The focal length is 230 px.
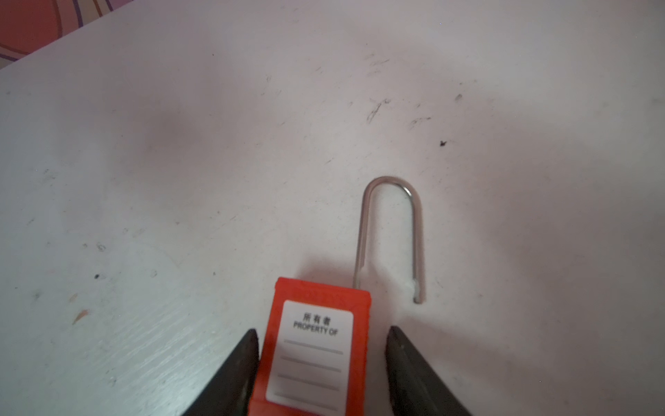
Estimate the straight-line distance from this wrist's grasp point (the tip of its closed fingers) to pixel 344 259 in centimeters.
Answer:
3.6

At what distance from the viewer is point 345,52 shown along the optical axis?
179 millimetres

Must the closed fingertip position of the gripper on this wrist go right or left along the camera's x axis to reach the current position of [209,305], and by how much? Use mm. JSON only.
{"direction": "left", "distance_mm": 53}

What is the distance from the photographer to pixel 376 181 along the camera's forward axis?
0.131 metres

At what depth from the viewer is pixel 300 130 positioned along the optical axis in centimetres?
15.3

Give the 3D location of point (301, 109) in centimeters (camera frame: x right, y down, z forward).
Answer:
(-1.3, -6.3, 16.1)

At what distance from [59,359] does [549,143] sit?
27.5cm

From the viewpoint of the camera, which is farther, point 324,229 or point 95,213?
point 95,213

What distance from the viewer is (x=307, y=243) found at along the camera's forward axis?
12.1 centimetres

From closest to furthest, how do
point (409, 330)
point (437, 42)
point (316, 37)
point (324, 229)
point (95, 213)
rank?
point (409, 330)
point (324, 229)
point (95, 213)
point (437, 42)
point (316, 37)

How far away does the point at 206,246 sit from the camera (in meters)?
0.129

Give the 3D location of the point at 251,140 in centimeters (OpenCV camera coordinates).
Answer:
(-4.5, -4.1, 15.6)

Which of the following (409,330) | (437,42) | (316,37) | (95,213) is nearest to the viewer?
(409,330)

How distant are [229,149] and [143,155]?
6.5 cm

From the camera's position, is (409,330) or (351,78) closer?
(409,330)

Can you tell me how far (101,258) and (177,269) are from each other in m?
0.052

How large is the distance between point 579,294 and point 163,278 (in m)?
0.194

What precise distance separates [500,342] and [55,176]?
28.5 centimetres

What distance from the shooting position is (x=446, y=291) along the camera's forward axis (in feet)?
0.339

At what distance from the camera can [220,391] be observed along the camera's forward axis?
64mm

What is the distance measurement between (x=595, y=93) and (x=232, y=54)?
250 mm

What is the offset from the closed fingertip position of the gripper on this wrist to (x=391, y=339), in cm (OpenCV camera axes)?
(2.8, -0.4, -0.8)

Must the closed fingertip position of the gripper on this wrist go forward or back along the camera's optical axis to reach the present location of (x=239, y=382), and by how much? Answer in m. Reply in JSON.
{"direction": "back", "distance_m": 0.023}

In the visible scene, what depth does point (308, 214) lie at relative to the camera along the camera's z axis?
128 millimetres

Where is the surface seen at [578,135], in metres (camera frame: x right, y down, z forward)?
(0.140, -0.036, 0.125)

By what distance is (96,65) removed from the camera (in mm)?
223

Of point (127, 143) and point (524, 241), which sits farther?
point (127, 143)
